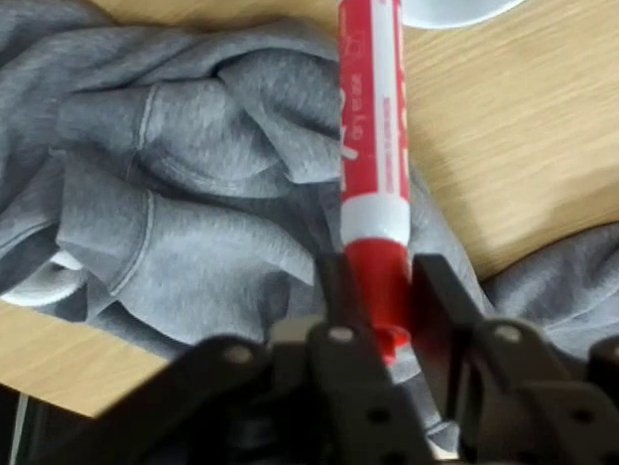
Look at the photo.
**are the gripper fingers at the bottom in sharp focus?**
No, they're blurry

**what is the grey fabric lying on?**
A light wood-look surface

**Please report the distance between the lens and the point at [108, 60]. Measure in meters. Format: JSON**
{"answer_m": 0.362}

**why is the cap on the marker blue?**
It isn't, the cap is red

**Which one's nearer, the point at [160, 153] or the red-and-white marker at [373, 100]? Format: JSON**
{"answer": "red-and-white marker at [373, 100]"}

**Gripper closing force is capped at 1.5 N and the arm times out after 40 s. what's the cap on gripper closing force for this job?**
The gripper closing force is capped at 1.5 N.

